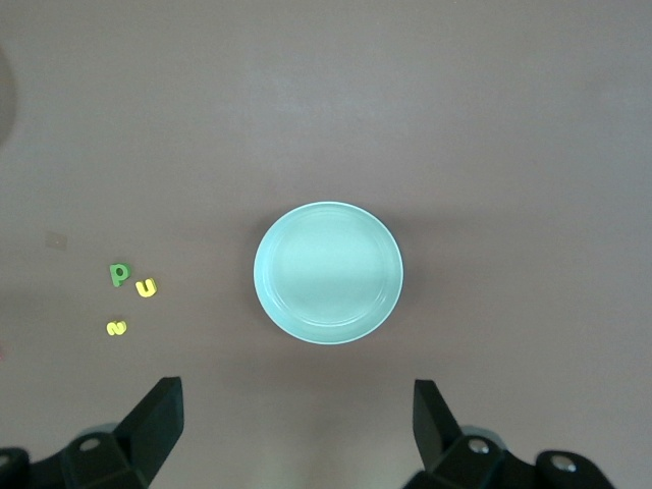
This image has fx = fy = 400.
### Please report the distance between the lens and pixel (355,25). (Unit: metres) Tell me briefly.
Looking through the camera, pixel (355,25) is about 0.480 metres away.

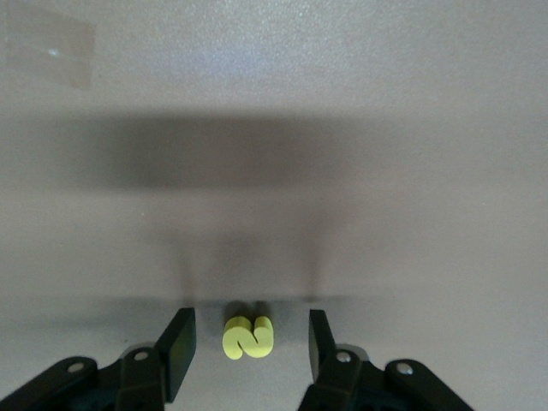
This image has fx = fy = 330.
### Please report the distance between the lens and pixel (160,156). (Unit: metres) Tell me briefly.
Looking through the camera, pixel (160,156) is about 0.135 metres away.

